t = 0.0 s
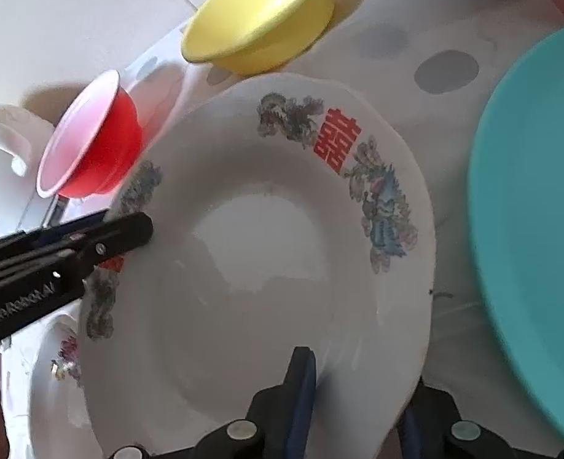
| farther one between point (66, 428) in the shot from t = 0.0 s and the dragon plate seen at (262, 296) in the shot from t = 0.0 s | Point (66, 428) in the shot from t = 0.0 s. |
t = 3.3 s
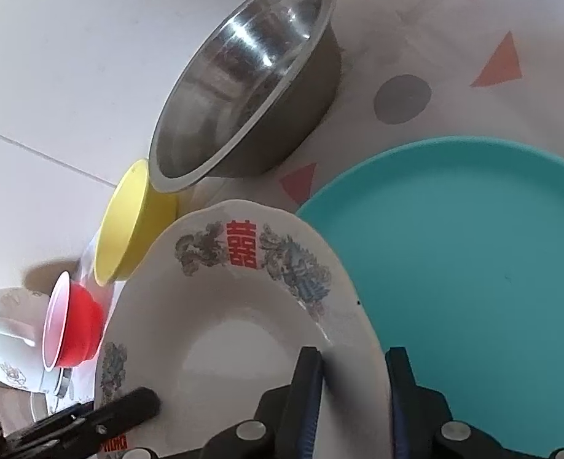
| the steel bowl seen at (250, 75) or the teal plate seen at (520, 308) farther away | The steel bowl. |
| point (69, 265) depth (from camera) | 56cm. |
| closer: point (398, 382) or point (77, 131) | Point (398, 382). |
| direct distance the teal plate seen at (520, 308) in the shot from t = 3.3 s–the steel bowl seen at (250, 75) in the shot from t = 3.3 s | 27cm. |
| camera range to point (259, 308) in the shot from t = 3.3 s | 16cm. |
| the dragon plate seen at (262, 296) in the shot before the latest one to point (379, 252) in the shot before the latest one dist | 7cm. |
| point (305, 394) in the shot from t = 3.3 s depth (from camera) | 9cm. |
